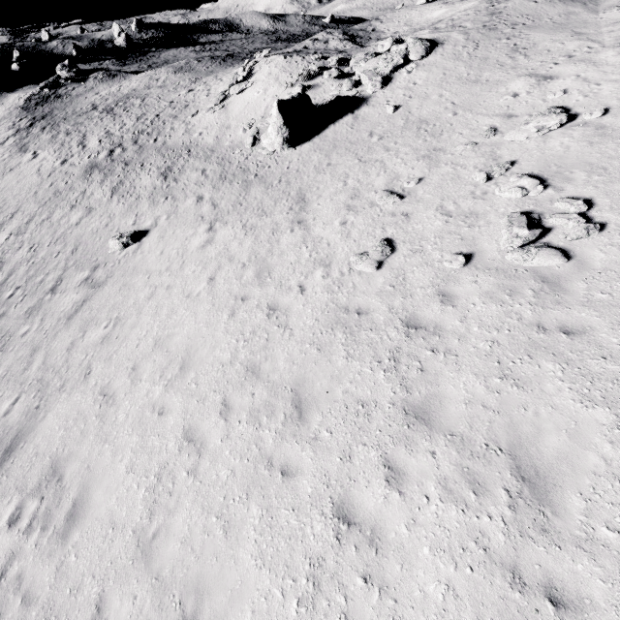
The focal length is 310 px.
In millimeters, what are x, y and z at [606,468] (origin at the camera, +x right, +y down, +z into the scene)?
(4224, 2253, 4410)

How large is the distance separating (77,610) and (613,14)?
29531mm

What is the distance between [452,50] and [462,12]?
7945 millimetres

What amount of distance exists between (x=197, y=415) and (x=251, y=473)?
7.70ft

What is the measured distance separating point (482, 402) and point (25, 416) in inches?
529

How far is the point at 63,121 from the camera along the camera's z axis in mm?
32594

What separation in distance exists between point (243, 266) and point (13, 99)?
53.5 metres

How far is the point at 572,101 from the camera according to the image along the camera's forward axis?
10914mm

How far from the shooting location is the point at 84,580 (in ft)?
20.3

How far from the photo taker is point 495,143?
10.9 meters

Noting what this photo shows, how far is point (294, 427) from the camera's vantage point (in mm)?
6684

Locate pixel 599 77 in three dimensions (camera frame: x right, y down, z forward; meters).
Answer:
(10.50, -8.43, 11.26)

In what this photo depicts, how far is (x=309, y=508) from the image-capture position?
5.55 meters

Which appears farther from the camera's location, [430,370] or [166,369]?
[166,369]

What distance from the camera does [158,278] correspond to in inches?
527

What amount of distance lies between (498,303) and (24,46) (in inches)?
4066

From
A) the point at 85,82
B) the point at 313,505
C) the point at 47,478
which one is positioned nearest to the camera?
the point at 313,505

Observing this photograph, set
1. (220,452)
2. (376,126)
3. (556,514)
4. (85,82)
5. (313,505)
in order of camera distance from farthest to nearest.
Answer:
(85,82), (376,126), (220,452), (313,505), (556,514)

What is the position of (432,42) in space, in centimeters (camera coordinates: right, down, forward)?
(729, -1593, 1844)

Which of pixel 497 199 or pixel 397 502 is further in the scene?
pixel 497 199

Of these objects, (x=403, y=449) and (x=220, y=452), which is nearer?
(x=403, y=449)

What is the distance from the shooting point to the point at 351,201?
39.2ft

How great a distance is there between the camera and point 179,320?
1090 cm
